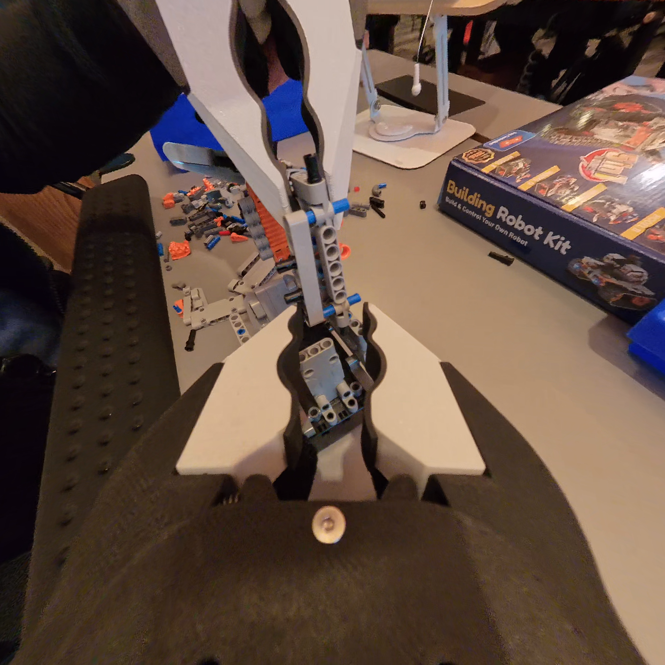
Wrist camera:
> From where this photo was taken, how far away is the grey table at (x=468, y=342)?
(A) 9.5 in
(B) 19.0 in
A
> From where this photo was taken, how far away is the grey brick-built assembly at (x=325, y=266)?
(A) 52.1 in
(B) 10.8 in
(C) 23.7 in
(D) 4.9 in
D
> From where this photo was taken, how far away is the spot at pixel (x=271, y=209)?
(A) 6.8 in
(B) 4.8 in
B
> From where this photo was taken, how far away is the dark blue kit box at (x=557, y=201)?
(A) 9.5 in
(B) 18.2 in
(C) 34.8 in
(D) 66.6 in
A
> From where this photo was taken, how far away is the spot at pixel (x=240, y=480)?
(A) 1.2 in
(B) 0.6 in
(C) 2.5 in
C
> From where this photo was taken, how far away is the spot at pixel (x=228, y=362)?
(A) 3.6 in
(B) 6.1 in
A
